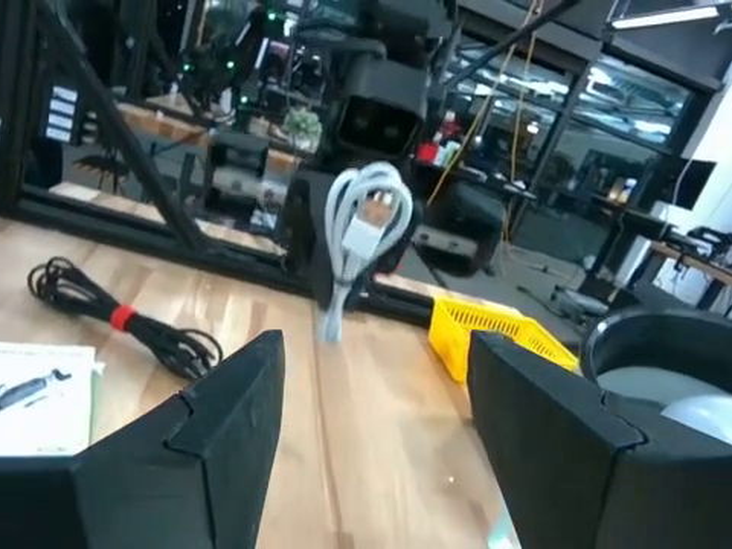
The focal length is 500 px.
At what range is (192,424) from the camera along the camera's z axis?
64mm

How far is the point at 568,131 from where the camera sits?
4.68 metres

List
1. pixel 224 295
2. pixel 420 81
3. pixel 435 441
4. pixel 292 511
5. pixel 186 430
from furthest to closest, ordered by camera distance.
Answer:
pixel 224 295, pixel 435 441, pixel 292 511, pixel 420 81, pixel 186 430

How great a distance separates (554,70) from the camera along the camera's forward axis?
14.744 ft

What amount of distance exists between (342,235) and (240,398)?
16.2 cm

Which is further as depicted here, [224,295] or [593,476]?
[224,295]

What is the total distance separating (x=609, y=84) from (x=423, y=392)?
5.01 m

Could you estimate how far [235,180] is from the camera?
29.6 centimetres

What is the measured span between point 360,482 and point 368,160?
0.23m

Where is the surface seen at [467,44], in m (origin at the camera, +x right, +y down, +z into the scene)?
(0.860, -1.957, 4.259)

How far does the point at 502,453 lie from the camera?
0.09 meters

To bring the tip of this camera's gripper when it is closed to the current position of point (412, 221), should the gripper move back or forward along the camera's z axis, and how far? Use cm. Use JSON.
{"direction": "forward", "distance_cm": 17.8}

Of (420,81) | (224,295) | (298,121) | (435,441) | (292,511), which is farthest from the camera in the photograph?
(298,121)

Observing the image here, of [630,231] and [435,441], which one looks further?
[630,231]

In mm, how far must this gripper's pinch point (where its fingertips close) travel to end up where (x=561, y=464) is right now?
44

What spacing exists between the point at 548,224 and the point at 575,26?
175.0 cm

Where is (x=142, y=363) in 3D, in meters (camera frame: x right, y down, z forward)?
(-0.179, 0.071, 0.388)

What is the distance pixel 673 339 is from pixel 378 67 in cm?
21.2

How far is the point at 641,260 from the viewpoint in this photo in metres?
3.73

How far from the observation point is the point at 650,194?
3.81 meters

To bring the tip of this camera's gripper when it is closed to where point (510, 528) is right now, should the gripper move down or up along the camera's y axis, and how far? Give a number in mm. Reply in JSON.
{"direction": "down", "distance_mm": 143}

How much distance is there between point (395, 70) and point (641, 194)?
4.17 m

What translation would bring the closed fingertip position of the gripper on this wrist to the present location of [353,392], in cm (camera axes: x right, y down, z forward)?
(-1.7, 9.1, 35.1)

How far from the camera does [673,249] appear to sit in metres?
3.53

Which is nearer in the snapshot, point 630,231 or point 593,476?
point 593,476

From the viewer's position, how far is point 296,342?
0.51m

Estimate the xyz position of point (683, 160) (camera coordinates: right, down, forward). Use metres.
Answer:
(2.277, -0.816, 3.658)
